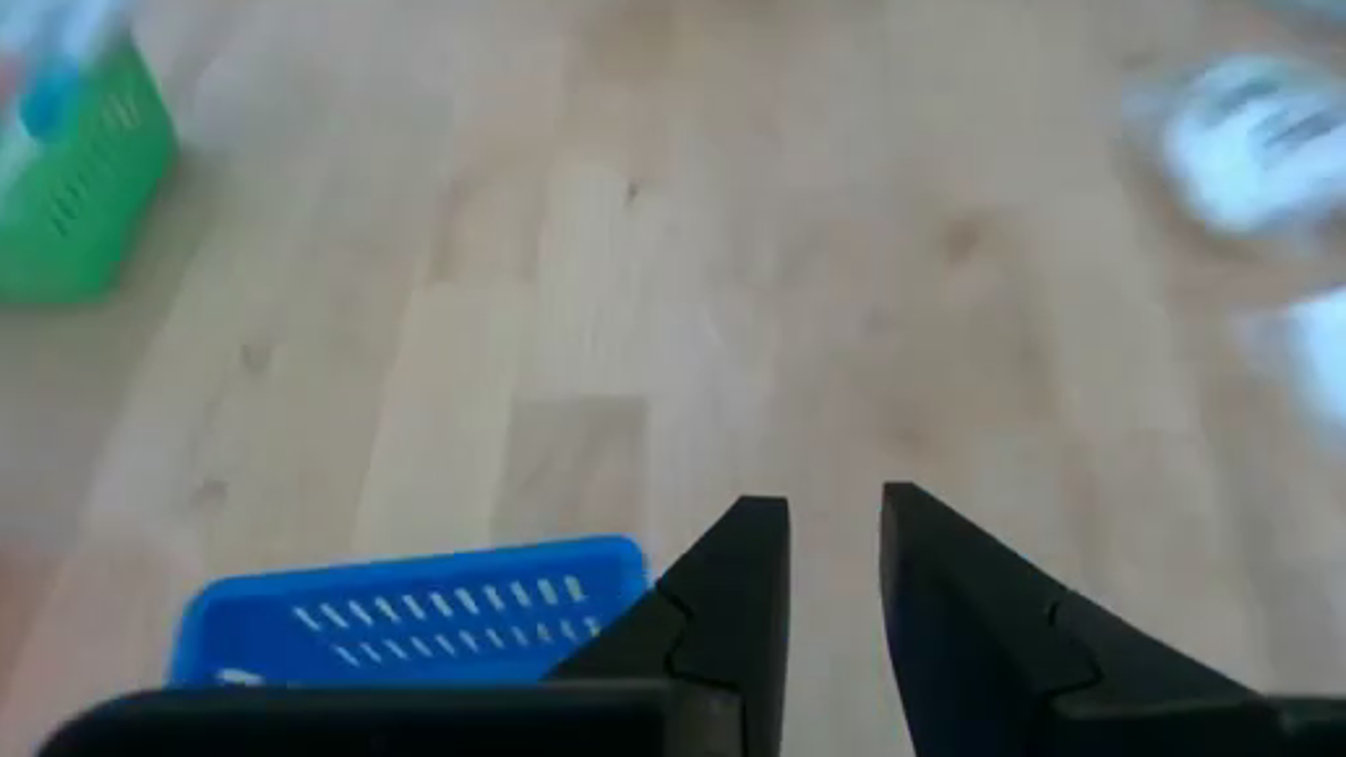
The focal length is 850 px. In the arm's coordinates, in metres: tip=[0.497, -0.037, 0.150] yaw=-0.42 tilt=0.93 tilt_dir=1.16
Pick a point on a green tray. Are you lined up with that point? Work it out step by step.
Green tray: pixel (43, 254)
Where the gripper would land, going straight down: (803, 730)
Gap right in the image ≈ -0.261 m
Gap up in the image ≈ 0.150 m
Image right, in the arm's axes = (cos(yaw), sin(yaw)) = (cos(-0.42), sin(-0.42)) = (0.913, -0.408)
Image up, in the arm's axes = (-sin(yaw), cos(yaw)) = (0.408, 0.913)
Move = gap right × image right + gap up × image up = -0.261 × (0.913, -0.408) + 0.150 × (0.408, 0.913) = (-0.177, 0.243) m
Target = tip + move = (0.497, -0.037) + (-0.177, 0.243) = (0.320, 0.206) m
Length of the move = √((-0.177)² + 0.243²) = 0.301 m
Lined up (within 0.02 m)? 0.301 ≥ 0.02, so no
